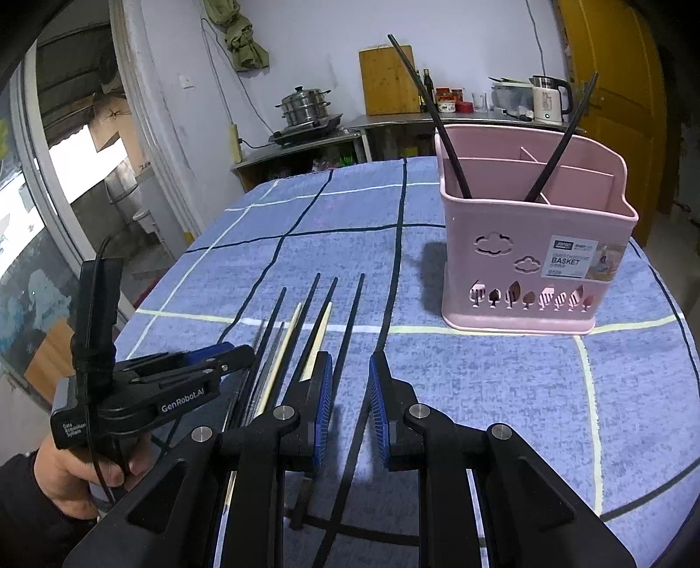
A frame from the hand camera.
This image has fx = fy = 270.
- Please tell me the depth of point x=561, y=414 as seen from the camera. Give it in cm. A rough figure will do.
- roughly 12 centimetres
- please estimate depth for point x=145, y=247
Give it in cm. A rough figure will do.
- roughly 271 centimetres
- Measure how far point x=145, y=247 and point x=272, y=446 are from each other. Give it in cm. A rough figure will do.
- roughly 375 centimetres
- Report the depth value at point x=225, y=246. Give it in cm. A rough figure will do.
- roughly 42 centimetres
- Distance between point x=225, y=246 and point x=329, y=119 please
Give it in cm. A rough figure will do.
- roughly 106 centimetres
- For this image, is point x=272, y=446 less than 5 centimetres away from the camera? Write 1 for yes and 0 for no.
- 0
